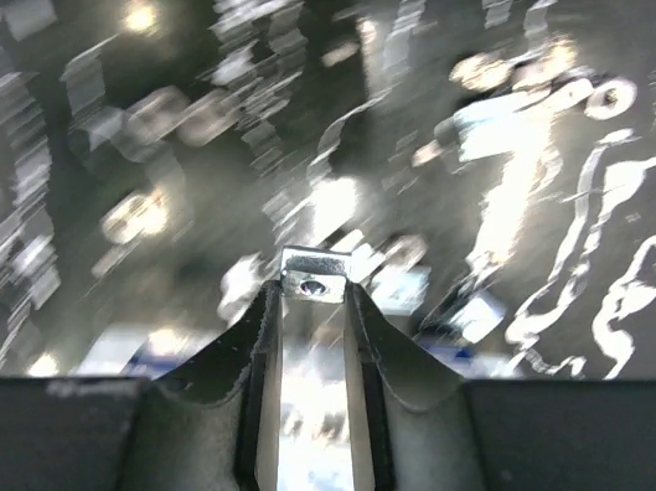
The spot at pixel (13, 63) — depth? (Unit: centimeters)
15.8
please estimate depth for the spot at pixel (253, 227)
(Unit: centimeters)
19.3
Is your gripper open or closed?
Closed on a small metal piece
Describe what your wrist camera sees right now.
Two dark gripper fingers reach up from the bottom of the view, with a small shiny metal piece between their tips. Behind them is a dark, glossy surface scattered with small metallic and pale parts, including ring-shaped pieces and wavy white strips or reflections. Much of the background is blurred, and bright glare hides some of the detail.
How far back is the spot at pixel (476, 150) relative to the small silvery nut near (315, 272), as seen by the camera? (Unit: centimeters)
3.4
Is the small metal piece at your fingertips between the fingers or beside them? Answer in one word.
Between
